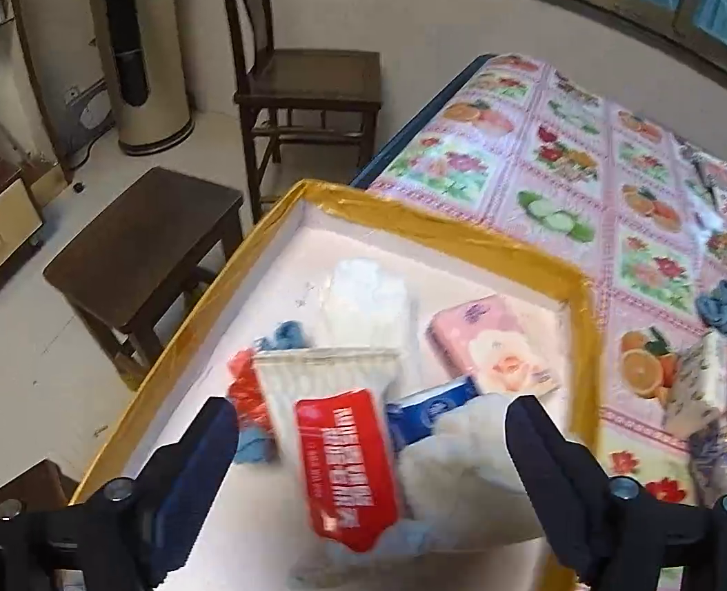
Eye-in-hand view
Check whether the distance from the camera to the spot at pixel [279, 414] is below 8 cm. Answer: No
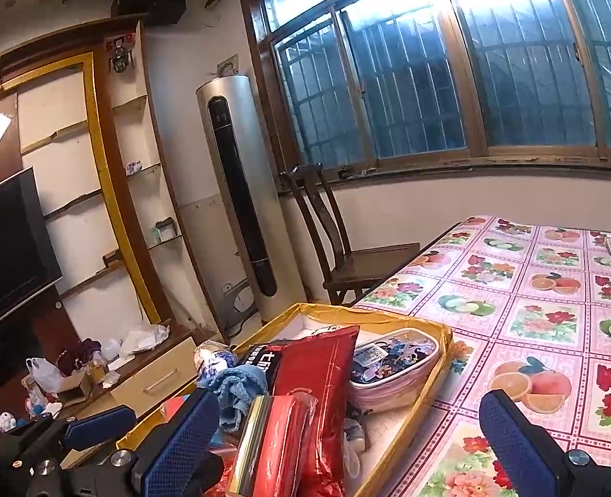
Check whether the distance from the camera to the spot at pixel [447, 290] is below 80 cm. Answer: Yes
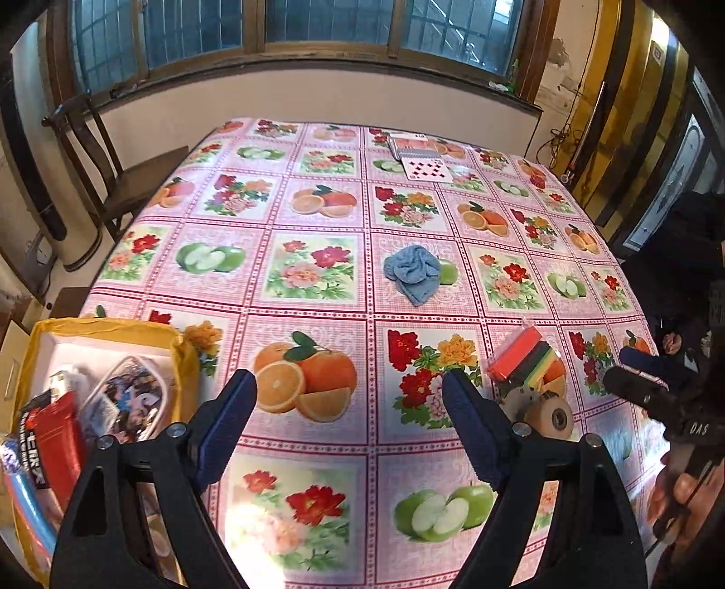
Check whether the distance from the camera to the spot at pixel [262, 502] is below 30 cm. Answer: Yes
